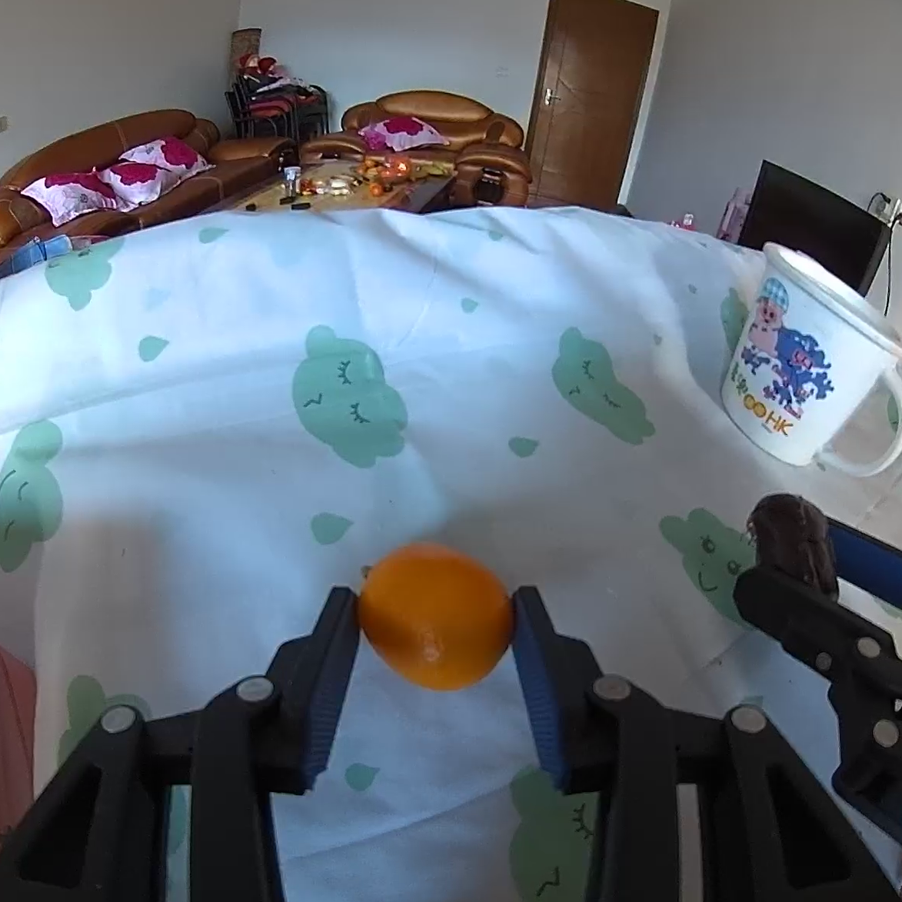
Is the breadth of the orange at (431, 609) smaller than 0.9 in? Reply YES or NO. NO
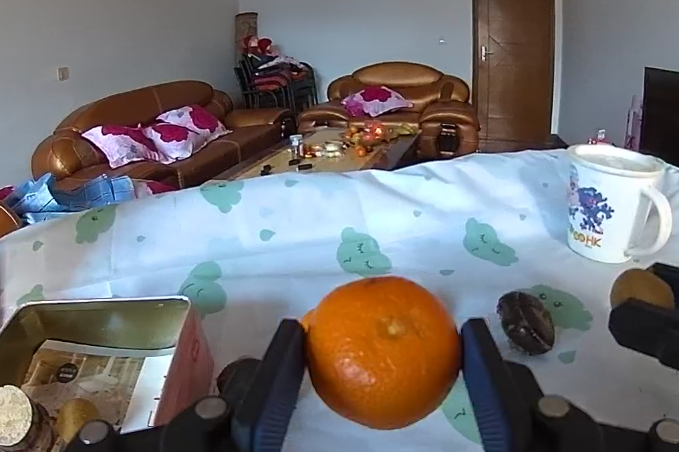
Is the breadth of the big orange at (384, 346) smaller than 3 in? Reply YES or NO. YES
